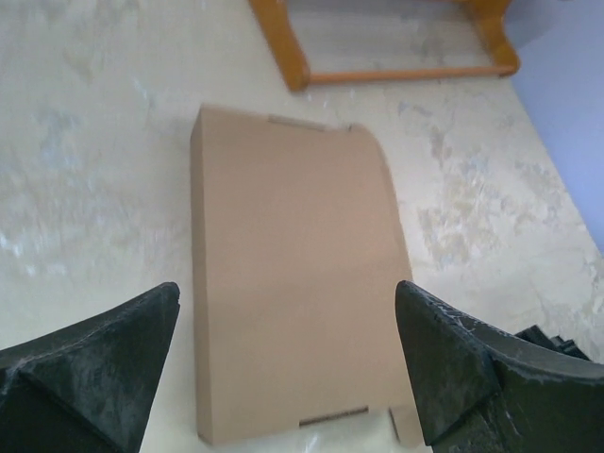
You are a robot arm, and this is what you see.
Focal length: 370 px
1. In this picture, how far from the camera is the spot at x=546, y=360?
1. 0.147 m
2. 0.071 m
2. 0.071 m
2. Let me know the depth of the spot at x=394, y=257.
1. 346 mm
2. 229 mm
1. 346 mm
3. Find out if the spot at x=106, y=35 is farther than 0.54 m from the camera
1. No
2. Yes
1. No
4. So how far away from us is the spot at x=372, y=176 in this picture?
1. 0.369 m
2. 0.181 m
1. 0.369 m
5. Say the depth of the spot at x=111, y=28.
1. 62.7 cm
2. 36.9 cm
2. 36.9 cm
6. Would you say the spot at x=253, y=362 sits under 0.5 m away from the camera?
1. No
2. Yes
2. Yes
